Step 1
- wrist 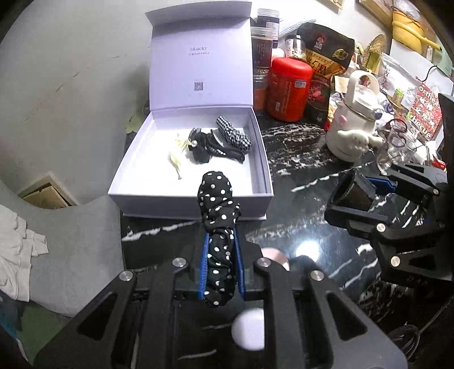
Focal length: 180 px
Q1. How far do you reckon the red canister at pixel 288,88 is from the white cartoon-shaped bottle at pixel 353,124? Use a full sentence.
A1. In the real scene, the red canister at pixel 288,88 and the white cartoon-shaped bottle at pixel 353,124 are separated by 6.5 inches, point to point.

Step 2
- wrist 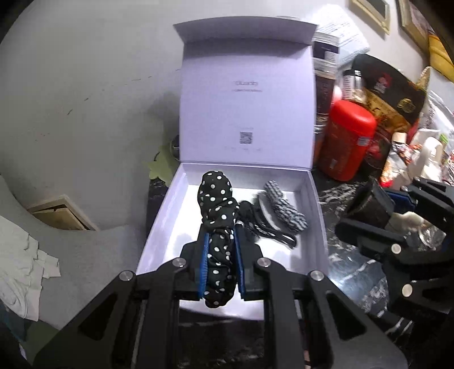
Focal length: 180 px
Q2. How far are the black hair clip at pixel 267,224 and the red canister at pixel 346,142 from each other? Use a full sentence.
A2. Going straight from the black hair clip at pixel 267,224 to the red canister at pixel 346,142 covers 8.3 inches.

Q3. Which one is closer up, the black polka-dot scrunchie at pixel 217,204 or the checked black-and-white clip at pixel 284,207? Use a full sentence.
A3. Between the black polka-dot scrunchie at pixel 217,204 and the checked black-and-white clip at pixel 284,207, the one that comes first in depth is the black polka-dot scrunchie.

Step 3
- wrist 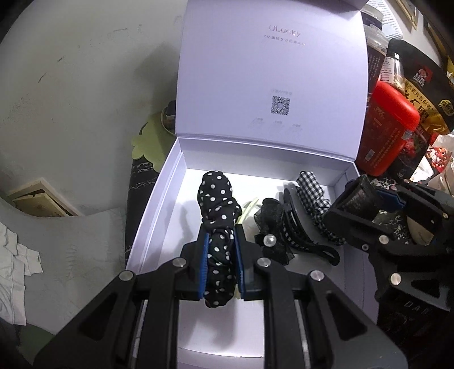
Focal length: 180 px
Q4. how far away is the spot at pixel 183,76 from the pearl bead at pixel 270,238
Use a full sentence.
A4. The real-world distance between the pearl bead at pixel 270,238 and the spot at pixel 183,76 is approximately 7.3 inches.

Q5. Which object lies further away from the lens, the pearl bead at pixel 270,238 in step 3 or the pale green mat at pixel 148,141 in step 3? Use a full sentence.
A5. Of the pearl bead at pixel 270,238 in step 3 and the pale green mat at pixel 148,141 in step 3, the more distant from the viewpoint is the pale green mat.

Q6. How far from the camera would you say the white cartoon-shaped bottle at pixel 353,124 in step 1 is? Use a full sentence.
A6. Measured from the camera, the white cartoon-shaped bottle at pixel 353,124 in step 1 is 9.6 inches away.

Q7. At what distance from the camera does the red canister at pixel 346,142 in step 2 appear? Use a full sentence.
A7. The camera depth at the red canister at pixel 346,142 in step 2 is 10.0 inches.

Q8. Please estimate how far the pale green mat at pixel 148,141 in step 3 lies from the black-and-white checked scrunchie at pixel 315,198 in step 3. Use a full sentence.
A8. In the real scene, the pale green mat at pixel 148,141 in step 3 and the black-and-white checked scrunchie at pixel 315,198 in step 3 are separated by 10.4 inches, point to point.

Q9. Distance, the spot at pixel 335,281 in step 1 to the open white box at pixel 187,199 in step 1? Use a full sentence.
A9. Between the spot at pixel 335,281 in step 1 and the open white box at pixel 187,199 in step 1, the distance is 9.3 inches.

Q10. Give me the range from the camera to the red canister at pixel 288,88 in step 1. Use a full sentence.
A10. The red canister at pixel 288,88 in step 1 lies at roughly 13.0 inches from the camera.

